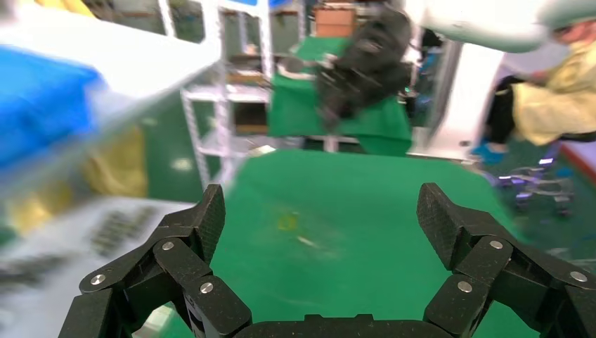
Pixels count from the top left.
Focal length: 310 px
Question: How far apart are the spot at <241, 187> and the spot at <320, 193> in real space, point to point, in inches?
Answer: 7.9

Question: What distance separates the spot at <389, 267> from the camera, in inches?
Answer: 20.8

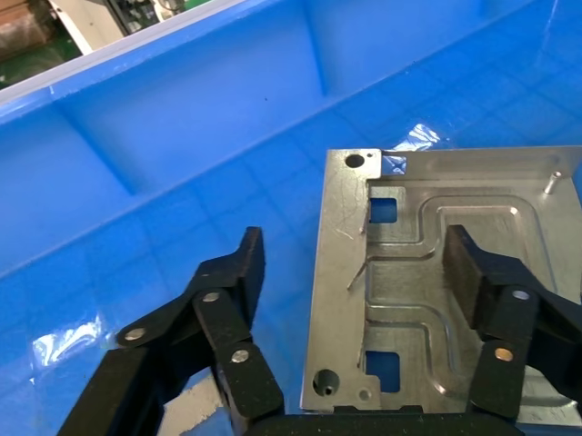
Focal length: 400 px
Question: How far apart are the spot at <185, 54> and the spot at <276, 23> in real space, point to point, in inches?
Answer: 1.8

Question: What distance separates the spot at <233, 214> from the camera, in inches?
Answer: 8.5

